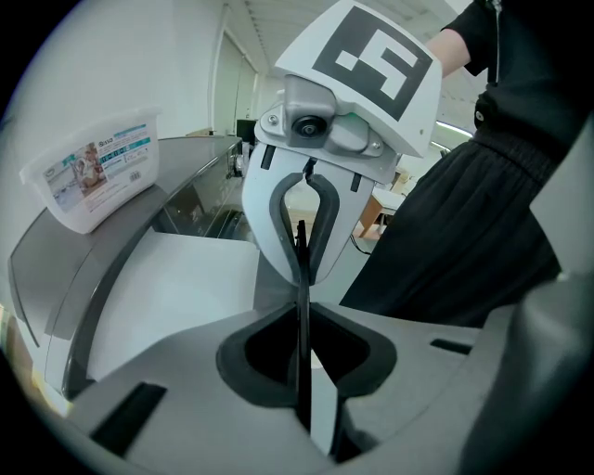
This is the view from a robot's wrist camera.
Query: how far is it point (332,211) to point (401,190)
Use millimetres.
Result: In the real scene, point (332,211) and point (401,190) are separated by 4408 millimetres, point to point.
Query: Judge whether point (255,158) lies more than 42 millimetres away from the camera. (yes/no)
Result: yes
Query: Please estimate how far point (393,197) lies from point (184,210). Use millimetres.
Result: The real-world distance between point (393,197) and point (184,210) is approximately 1811 millimetres.
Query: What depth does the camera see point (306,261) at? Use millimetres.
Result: Point (306,261) sits 111 millimetres from the camera.
